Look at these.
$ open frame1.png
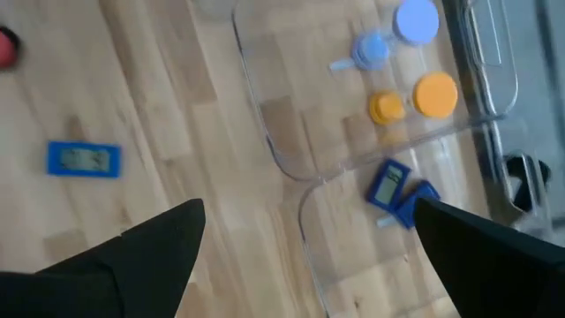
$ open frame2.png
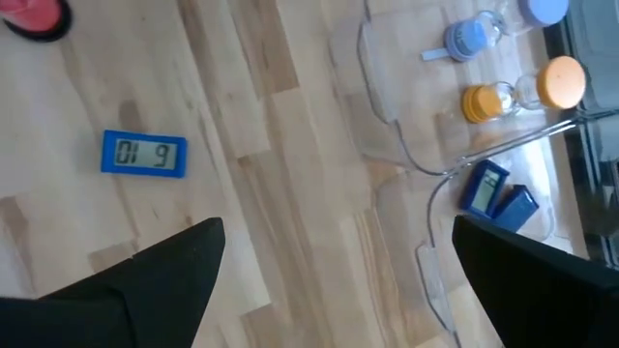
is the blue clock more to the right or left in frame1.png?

left

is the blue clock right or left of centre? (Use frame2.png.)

left

